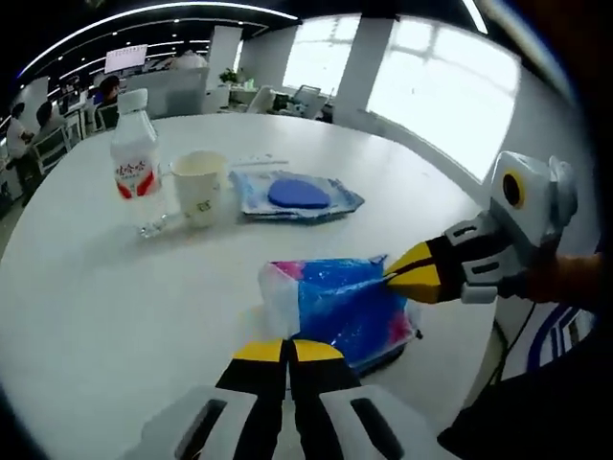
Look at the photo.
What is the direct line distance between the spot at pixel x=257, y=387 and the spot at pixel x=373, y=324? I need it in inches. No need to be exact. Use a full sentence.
A straight line from the spot at pixel x=257, y=387 to the spot at pixel x=373, y=324 would be 4 inches long.
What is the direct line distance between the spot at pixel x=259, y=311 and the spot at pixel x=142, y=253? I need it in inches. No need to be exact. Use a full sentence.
A straight line from the spot at pixel x=259, y=311 to the spot at pixel x=142, y=253 would be 7 inches long.
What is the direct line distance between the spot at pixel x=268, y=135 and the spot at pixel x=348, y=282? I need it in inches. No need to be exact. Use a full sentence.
A straight line from the spot at pixel x=268, y=135 to the spot at pixel x=348, y=282 would be 20 inches long.
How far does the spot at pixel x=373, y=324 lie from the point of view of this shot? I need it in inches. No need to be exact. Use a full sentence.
The estimated depth of the spot at pixel x=373, y=324 from the camera is 5 inches.
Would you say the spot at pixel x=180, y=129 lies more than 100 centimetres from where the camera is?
no
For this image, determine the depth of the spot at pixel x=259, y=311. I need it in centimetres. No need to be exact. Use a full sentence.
The camera sees the spot at pixel x=259, y=311 at a depth of 19 centimetres.
